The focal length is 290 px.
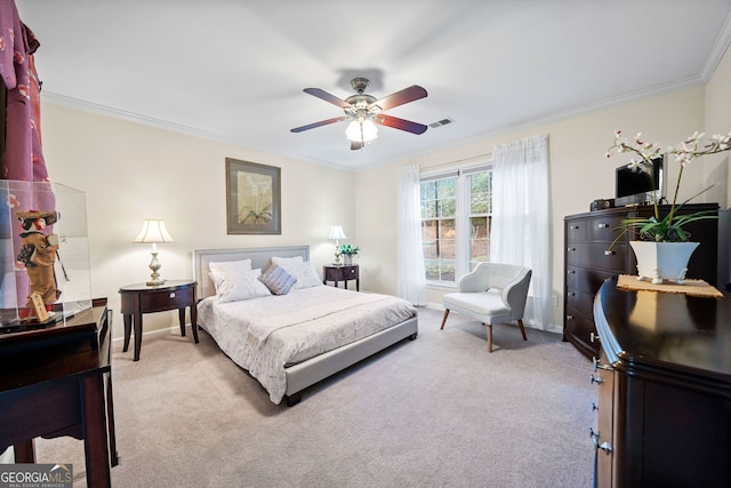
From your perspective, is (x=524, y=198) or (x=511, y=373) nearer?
(x=511, y=373)

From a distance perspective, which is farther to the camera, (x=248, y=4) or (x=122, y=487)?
(x=248, y=4)

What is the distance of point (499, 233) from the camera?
12.8 ft

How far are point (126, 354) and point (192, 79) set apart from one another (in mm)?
2802

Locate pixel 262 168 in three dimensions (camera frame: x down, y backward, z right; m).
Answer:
(-1.16, -4.38, -1.58)

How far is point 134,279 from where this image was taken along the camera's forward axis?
3.31m

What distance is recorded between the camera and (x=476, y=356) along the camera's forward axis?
9.55 ft

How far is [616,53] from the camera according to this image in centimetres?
222

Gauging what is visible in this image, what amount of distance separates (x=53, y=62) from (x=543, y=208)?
491 cm

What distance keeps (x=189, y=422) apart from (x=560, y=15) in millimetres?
3630

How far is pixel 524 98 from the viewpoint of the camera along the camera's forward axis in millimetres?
2969

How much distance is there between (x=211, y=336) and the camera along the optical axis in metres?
3.35

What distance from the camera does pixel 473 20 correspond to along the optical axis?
186 centimetres

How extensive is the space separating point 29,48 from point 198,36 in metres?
0.88

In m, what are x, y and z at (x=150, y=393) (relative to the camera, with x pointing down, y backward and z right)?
(1.19, -2.27, -1.71)

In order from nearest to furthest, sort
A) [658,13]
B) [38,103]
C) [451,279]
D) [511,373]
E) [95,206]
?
1. [38,103]
2. [658,13]
3. [511,373]
4. [95,206]
5. [451,279]

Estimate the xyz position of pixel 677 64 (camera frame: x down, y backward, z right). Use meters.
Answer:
(-1.49, -2.38, 2.60)

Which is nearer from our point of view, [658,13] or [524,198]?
[658,13]

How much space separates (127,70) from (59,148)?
1246 mm

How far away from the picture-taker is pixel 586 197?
3.28 meters

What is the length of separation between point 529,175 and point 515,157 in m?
0.31

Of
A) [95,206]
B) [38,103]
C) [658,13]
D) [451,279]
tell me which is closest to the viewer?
[38,103]

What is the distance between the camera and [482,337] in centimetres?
341
